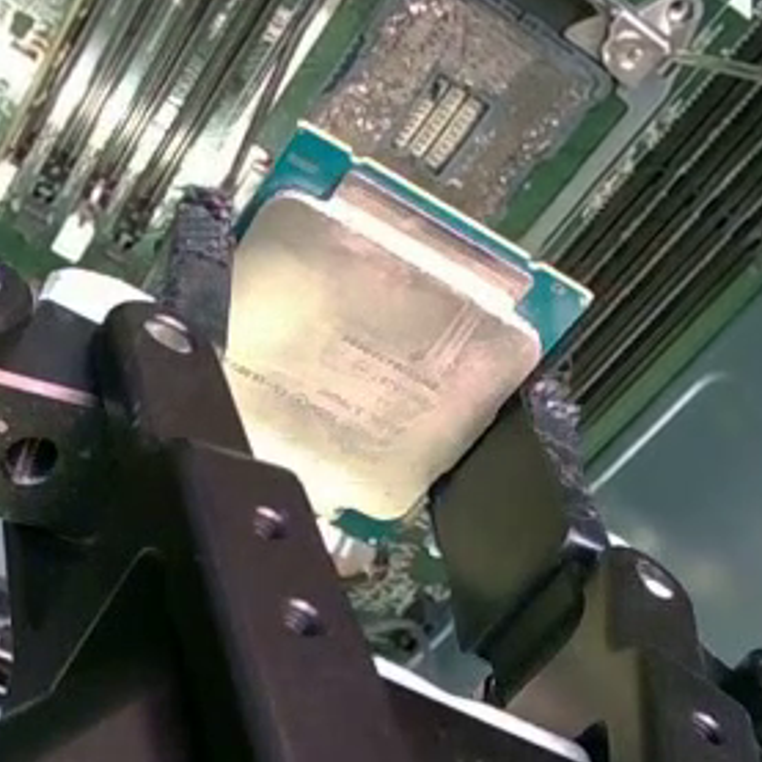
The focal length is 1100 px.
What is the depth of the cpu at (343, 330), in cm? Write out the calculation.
Actual size ~ 4.1 cm
Edge pixels: (235, 263), (490, 421)
Size in the image = sqrt((490 - 235)**2 + (421 - 263)**2) = 300 px
Depth = focal length * actual size / size in the image = 1100 * 4.1 / 300 = 15.0 cm
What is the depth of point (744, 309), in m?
0.268
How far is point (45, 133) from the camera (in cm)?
24.1
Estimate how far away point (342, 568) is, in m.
0.314
